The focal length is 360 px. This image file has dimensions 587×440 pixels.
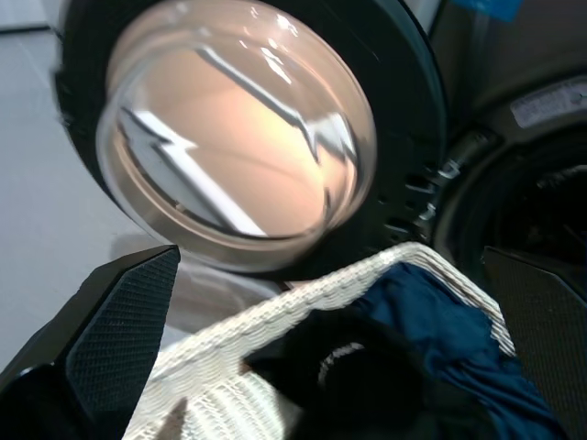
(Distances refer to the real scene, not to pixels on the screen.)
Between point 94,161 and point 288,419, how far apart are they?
1.248 feet

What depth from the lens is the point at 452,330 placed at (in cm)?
36.0

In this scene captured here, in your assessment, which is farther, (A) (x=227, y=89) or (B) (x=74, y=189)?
(B) (x=74, y=189)

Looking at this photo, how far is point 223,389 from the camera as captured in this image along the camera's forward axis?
31.2 centimetres

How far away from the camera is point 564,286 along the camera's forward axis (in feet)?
0.247

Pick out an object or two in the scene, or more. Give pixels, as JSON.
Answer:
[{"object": "black-rimmed round glass door", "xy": [239, 148]}]

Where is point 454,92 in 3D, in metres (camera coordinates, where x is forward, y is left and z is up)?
(0.356, -0.163, 0.131)

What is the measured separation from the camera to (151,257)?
9.4 centimetres

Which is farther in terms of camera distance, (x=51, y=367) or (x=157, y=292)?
(x=157, y=292)

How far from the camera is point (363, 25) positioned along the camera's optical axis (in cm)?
28.2

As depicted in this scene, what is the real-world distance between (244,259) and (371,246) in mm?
159

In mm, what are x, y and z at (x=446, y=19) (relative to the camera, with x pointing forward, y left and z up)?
(327, -143, 187)

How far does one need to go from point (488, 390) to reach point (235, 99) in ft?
1.168

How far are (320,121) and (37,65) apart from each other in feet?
4.785

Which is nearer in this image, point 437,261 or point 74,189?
point 437,261

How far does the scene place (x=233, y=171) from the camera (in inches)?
14.13

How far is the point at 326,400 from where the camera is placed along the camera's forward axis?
29.0 cm

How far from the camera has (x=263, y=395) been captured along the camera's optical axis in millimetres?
321
